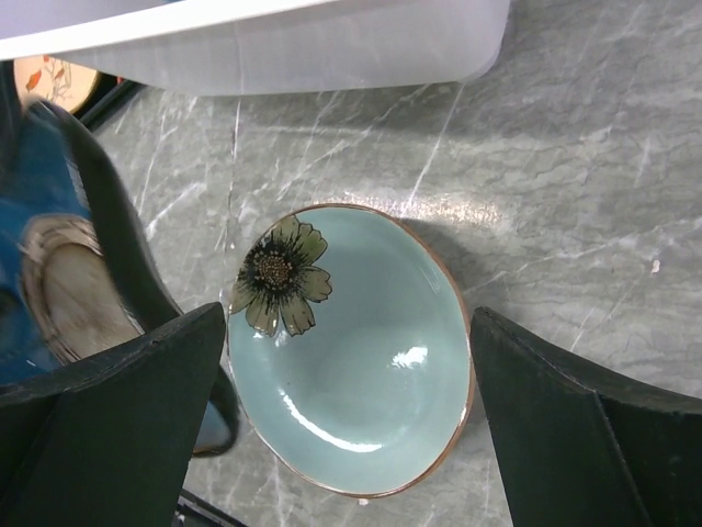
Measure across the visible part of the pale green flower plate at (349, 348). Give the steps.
Actual size: about 19.2 cm
Opposite edges: (335, 206), (365, 496)
Apparent size = sqrt((365 - 335)^2 + (496 - 206)^2) = 292 px
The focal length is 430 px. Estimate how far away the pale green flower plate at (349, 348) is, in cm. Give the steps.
Distance = focal length * actual size / apparent size = 430 * 19.2 / 292 = 28.3 cm
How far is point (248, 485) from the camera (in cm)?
39.5
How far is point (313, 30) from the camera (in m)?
0.201
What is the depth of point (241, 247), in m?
0.397
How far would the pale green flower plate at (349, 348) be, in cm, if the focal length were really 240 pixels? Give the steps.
Distance = focal length * actual size / apparent size = 240 * 19.2 / 292 = 15.8 cm
